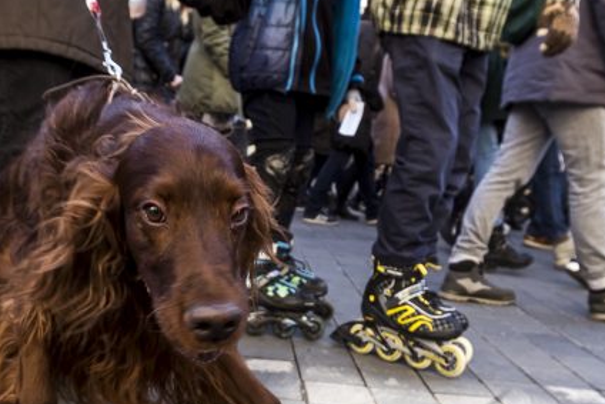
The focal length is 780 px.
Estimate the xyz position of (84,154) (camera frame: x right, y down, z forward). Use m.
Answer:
(-0.47, -0.10, 1.88)

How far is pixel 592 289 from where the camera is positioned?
4.56 meters

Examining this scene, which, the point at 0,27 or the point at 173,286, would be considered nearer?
the point at 173,286

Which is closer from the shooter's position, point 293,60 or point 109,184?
point 109,184

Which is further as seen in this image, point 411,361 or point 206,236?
point 411,361

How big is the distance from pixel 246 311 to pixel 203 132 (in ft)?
1.41

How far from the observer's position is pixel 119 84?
2113 mm

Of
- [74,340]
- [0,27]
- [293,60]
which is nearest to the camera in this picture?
[74,340]

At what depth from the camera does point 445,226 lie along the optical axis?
719 centimetres

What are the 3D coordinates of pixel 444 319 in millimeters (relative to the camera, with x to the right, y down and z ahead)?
(597, 493, 3212)

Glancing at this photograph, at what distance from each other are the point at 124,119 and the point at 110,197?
0.24 m

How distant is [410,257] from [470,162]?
5.44 feet

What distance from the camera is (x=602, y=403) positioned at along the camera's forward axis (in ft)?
9.87

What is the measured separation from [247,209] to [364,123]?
6116 mm

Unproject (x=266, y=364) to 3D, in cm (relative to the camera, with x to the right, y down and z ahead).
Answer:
(-14, 66, 316)

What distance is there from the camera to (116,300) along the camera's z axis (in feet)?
5.89

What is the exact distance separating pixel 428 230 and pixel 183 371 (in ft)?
5.69

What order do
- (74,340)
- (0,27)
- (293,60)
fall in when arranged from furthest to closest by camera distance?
(293,60), (0,27), (74,340)

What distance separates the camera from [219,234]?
1.63m

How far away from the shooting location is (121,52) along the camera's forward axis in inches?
127

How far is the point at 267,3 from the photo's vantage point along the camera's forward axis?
3767mm

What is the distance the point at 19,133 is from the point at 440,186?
5.32 ft

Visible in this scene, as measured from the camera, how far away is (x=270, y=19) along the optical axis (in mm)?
3731
